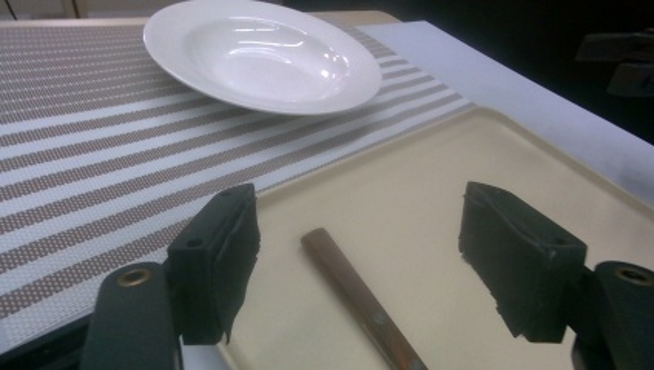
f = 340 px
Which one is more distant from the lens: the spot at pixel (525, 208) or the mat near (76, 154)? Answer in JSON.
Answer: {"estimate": "mat near (76, 154)"}
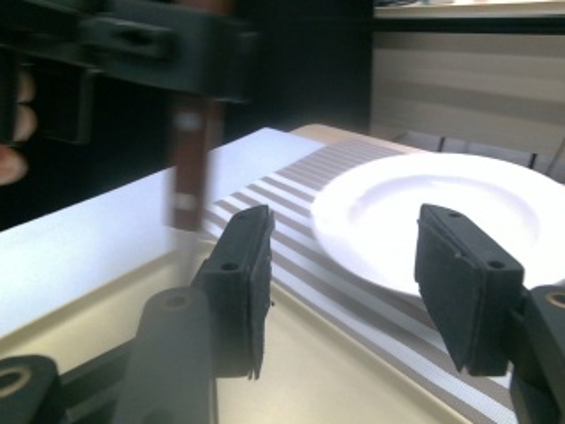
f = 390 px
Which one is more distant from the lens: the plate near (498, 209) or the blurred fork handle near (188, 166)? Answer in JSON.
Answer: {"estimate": "plate"}
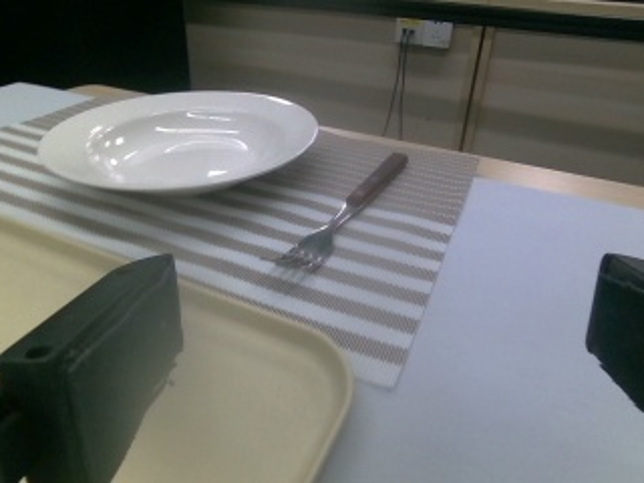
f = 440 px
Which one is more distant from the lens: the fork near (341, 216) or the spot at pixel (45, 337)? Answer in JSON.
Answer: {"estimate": "fork near (341, 216)"}
